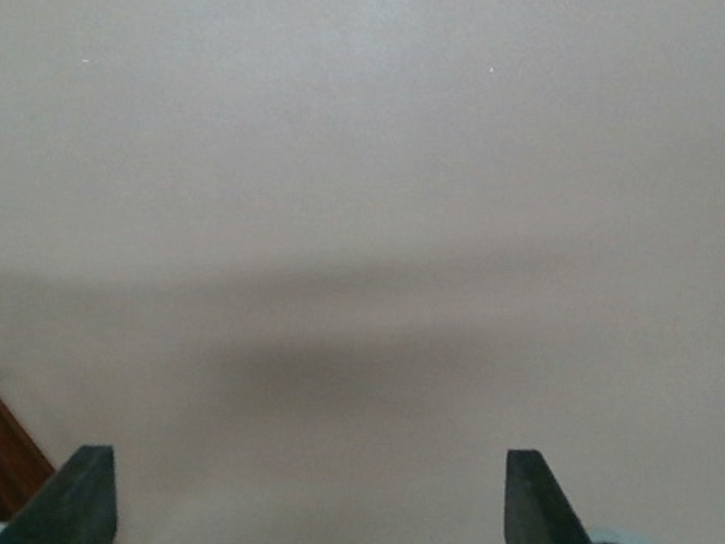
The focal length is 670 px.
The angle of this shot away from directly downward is 15 deg.
